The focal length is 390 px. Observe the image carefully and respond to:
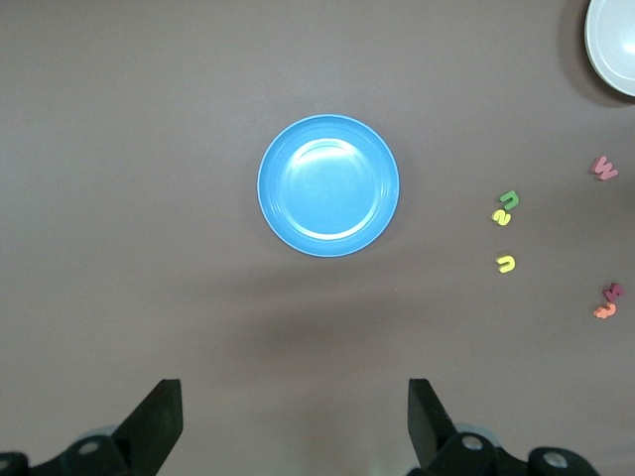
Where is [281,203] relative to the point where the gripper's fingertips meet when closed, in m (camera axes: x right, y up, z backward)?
(-0.046, 0.118, -0.390)

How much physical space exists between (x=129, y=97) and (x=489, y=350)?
0.657 metres

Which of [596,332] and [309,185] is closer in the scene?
[309,185]

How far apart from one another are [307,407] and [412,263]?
0.286m

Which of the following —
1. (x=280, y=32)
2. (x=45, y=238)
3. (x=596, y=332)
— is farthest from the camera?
(x=596, y=332)

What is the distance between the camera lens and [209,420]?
61.9cm

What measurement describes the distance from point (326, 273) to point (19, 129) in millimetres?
483

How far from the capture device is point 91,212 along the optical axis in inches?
22.02

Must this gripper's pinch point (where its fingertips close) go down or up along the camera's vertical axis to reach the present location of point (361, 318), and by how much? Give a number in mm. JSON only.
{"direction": "down", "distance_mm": 56}

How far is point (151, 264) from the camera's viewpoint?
0.574 metres

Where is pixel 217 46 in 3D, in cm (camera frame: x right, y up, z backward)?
(-14.1, 27.0, -52.5)

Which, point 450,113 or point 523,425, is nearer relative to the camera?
point 450,113

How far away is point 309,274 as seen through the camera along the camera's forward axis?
580 millimetres

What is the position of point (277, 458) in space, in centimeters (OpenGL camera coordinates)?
(-7.2, -35.9, -63.3)

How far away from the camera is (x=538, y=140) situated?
55.4cm

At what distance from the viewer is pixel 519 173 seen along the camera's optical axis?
0.561m

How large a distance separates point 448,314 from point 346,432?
0.255 meters

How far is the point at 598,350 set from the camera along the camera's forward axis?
611 mm

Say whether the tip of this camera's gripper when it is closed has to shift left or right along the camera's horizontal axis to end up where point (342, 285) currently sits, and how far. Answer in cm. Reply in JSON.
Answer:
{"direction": "right", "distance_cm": 4.4}

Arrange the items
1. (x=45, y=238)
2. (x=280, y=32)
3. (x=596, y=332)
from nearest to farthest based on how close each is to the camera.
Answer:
(x=280, y=32) → (x=45, y=238) → (x=596, y=332)

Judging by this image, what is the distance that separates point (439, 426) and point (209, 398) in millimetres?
574

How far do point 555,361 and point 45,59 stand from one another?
2.885ft

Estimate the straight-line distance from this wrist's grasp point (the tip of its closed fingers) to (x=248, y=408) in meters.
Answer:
0.507

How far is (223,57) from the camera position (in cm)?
52.7

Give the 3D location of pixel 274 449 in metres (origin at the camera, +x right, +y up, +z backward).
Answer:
(-0.076, -0.342, -0.630)

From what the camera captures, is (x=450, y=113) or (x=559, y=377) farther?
(x=559, y=377)

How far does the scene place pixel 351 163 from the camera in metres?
0.549
